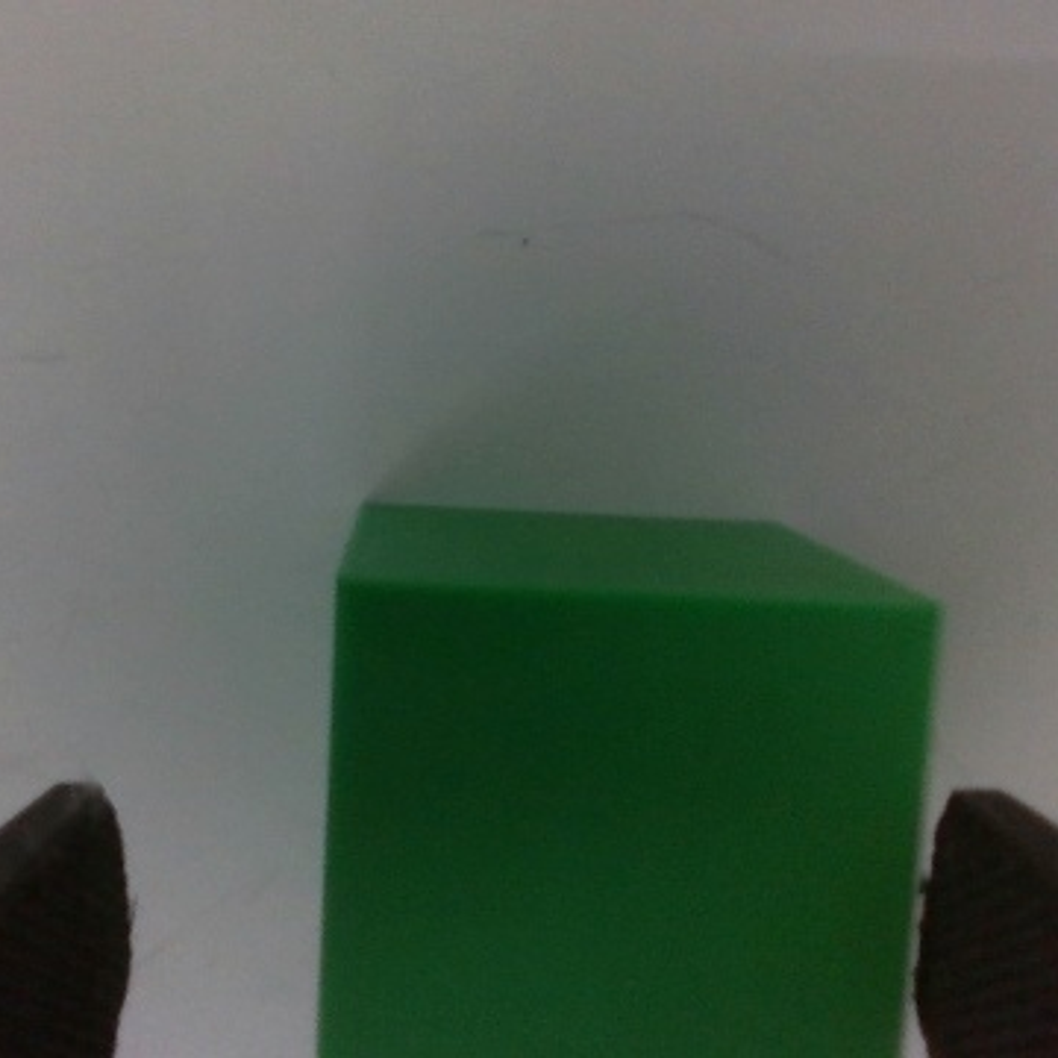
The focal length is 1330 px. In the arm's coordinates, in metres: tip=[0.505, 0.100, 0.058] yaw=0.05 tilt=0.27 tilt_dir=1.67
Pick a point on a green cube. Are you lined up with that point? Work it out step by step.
Green cube: at (630, 780)
Where the gripper would land: (527, 879)
Error right in the picture ≈ 0.009 m
Error up in the picture ≈ 0.011 m
Picture right, in the arm's axes = (cos(yaw), sin(yaw)) = (cos(0.05), sin(0.05)) = (0.999, 0.050)
Picture up, in the arm's axes = (-sin(yaw), cos(yaw)) = (-0.050, 0.999)
Move = error right · picture right + error up · picture up = 0.009 · (0.999, 0.050) + 0.011 · (-0.050, 0.999) = (0.008, 0.011) m
Goal = tip + move = (0.505, 0.100) + (0.008, 0.011) = (0.513, 0.111) m
Length of the move = √(0.008² + 0.011²) = 0.014 m
Lined up (within 0.02 m)? 0.014 < 0.02, so yes
